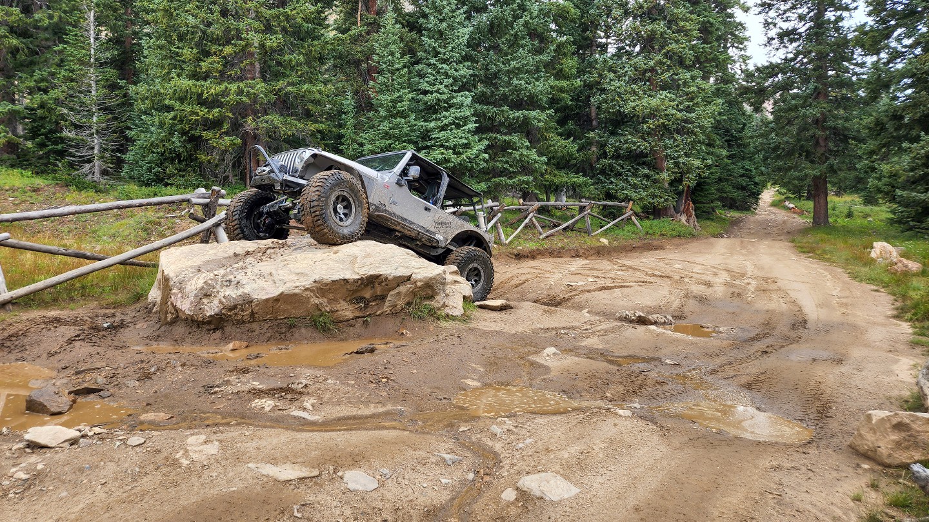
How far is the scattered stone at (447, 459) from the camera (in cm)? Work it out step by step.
Opposite edges: (434, 453), (462, 458)
True size ≈ 19.7 cm
Size in the image = √((462 − 434)² + (458 − 453)²) = 28 px
Focal length ≈ 480 px
Distance from the camera = focal length × true size / size in the image = 480 × 19.7 / 28 = 337.7 cm
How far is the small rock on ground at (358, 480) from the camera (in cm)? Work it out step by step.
Opposite edges: (343, 480), (377, 481)
True size ≈ 20.4 cm
Size in the image = √((377 − 343)² + (481 − 480)²) = 34 px
Distance from the camera = focal length × true size / size in the image = 480 × 20.4 / 34 = 288.0 cm
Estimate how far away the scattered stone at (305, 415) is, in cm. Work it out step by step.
Opposite edges: (291, 411), (320, 419)
True size ≈ 23.5 cm
Size in the image = √((320 − 291)² + (419 − 411)²) = 30 px
Distance from the camera = focal length × true size / size in the image = 480 × 23.5 / 30 = 376.0 cm
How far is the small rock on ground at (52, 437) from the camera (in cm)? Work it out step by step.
Opposite edges: (23, 436), (80, 436)
True size ≈ 36.6 cm
Size in the image = 80 − 23 = 57 px
Distance from the camera = focal length × true size / size in the image = 480 × 36.6 / 57 = 308.2 cm
